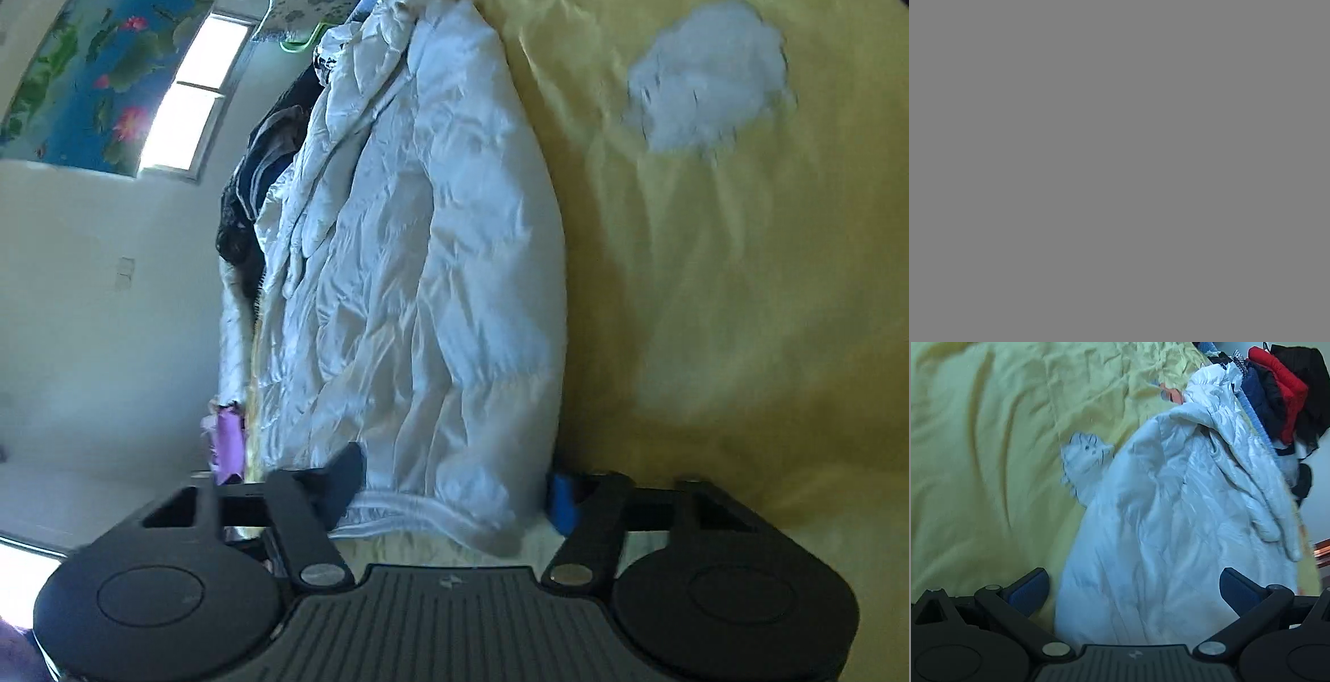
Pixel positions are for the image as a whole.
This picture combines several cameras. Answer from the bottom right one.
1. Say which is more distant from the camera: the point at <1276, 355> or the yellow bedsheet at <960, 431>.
The point at <1276, 355>.
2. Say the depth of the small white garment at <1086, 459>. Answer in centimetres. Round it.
Roughly 21 centimetres.
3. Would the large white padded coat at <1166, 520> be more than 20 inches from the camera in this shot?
Nope.
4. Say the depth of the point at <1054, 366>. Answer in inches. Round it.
Roughly 8 inches.
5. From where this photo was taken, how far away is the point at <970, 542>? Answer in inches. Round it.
Roughly 5 inches.
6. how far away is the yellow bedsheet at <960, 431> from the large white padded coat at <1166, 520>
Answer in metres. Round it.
Roughly 0.17 metres.
